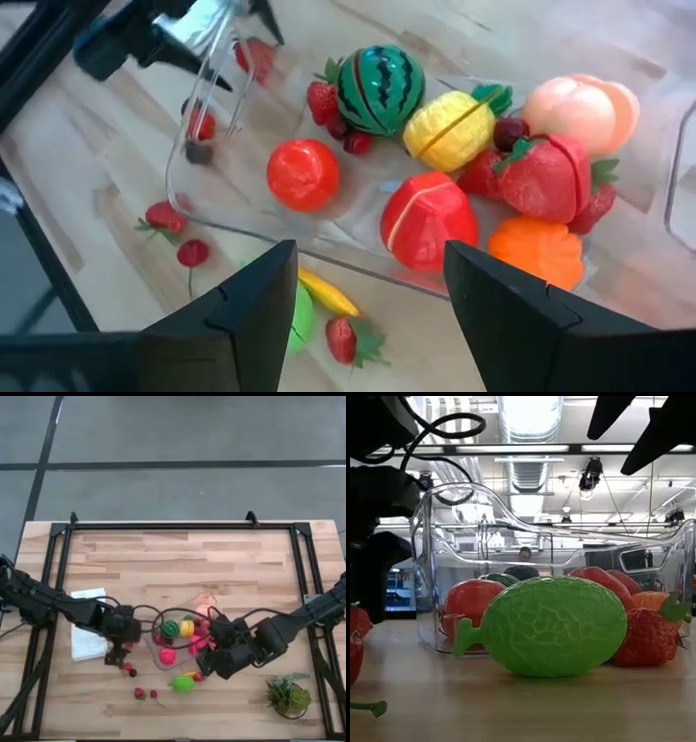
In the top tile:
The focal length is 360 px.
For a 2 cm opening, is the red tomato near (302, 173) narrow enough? no
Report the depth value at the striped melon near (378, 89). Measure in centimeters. 23.7 cm, roughly.
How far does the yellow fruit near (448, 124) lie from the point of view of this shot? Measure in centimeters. That's 22.3 cm.
